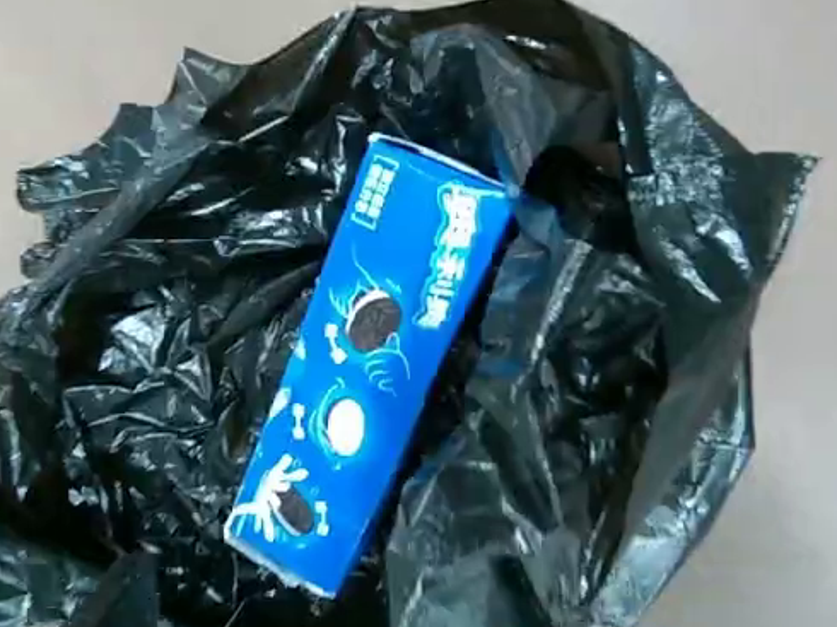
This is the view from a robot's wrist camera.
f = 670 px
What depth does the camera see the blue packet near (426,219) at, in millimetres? 220 millimetres
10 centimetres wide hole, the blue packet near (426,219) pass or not yes
